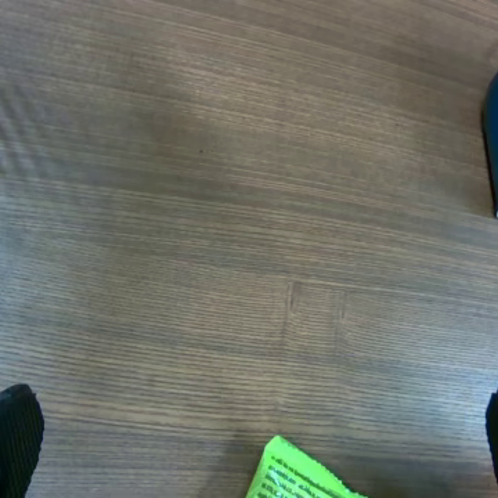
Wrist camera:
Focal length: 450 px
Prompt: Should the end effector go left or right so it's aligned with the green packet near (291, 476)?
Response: I'm going with right.

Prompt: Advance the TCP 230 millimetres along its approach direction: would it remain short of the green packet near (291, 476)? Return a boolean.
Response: false

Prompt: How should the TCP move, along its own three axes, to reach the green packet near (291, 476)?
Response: It's 14 millimetres to the right, 153 millimetres down and 100 millimetres forward.

